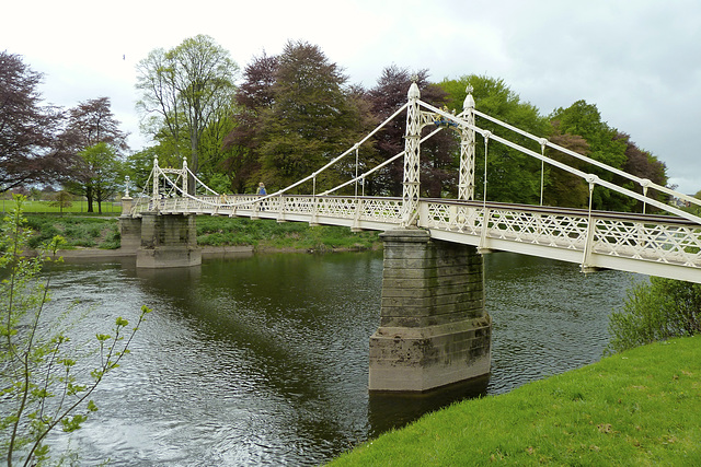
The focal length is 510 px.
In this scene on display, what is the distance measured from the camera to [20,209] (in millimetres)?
5141

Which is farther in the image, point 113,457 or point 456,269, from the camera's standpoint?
point 456,269

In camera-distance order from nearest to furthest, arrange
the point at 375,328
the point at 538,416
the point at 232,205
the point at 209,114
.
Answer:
the point at 538,416 < the point at 375,328 < the point at 232,205 < the point at 209,114

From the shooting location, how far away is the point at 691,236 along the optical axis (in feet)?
27.8

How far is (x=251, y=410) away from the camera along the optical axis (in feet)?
37.6

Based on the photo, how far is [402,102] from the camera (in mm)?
40844

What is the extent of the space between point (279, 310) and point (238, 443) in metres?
11.4

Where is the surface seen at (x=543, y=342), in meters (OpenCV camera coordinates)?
(5.93, 3.36, 15.78)

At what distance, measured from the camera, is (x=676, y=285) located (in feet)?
42.0

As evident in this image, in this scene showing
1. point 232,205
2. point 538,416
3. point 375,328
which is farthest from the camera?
point 232,205

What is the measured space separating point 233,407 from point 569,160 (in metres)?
43.5

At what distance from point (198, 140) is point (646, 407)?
4464cm

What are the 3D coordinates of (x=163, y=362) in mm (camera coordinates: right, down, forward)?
(-5401, 3738, 14875)

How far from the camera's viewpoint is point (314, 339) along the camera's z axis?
55.1 feet

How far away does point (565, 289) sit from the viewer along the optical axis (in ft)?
80.3

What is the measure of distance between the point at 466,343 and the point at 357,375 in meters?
2.93

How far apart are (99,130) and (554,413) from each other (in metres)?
55.1

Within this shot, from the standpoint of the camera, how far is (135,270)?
32.0 metres

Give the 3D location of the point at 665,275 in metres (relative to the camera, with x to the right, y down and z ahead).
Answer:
(5.41, 0.72, 8.84)

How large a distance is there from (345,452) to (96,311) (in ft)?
49.5

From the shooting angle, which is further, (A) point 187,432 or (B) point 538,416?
(A) point 187,432

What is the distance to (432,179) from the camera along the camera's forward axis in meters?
38.2

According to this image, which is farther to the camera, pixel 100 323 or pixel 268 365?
pixel 100 323
